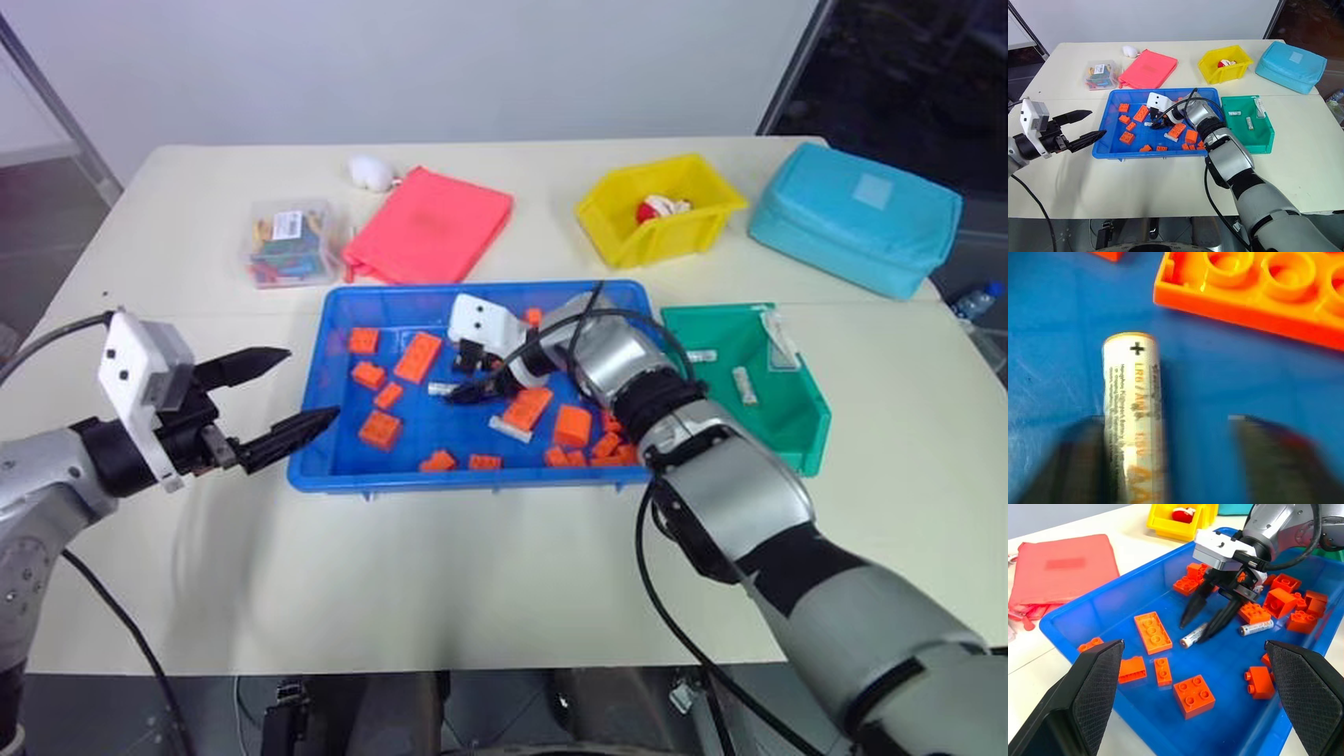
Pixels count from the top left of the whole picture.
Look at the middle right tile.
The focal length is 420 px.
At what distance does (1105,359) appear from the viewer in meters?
0.105

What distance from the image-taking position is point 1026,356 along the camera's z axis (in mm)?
113

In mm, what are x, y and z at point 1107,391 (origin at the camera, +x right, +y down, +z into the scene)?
(-17, 3, 102)

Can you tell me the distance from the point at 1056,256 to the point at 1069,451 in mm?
66

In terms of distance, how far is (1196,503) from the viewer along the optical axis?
3.97 inches

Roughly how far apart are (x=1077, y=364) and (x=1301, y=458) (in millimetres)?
60

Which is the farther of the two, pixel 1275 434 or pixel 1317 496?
pixel 1275 434

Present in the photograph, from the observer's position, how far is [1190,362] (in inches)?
4.64

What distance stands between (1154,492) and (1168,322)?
0.051 meters

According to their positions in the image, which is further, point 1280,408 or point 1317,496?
point 1280,408

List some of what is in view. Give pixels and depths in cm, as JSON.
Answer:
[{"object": "battery", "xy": [1138, 449], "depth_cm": 9.3}]

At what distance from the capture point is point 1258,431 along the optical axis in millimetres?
102

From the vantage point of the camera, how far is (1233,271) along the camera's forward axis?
0.387 feet

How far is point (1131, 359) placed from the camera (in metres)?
0.101

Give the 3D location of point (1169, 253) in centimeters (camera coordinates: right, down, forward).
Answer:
(-0.2, -3.4, 11.8)

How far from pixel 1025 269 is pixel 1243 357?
0.226 feet

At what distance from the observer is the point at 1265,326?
12.0 centimetres
